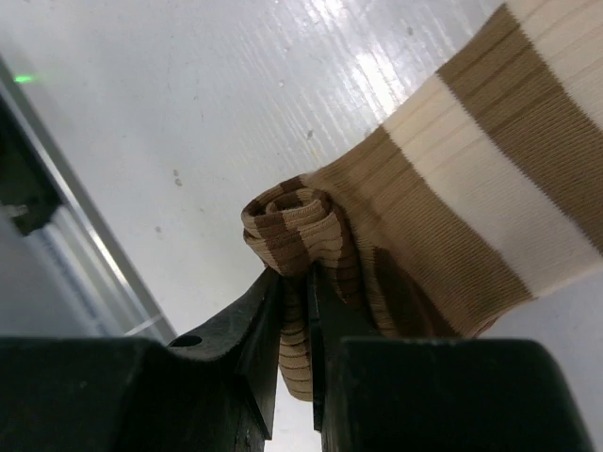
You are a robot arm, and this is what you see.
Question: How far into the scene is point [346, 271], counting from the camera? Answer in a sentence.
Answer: It's about 141 mm away.

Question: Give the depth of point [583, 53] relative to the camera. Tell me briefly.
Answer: Around 97 mm.

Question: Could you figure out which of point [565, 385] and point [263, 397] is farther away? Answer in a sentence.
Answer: It would be point [263, 397].

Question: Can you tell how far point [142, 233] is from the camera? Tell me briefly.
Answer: Maybe 226 mm.

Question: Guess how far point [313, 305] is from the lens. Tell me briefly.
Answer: About 98 mm.

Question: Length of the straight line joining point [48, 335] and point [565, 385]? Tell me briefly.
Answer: 430 mm

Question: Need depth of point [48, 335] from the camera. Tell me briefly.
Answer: Close to 351 mm.

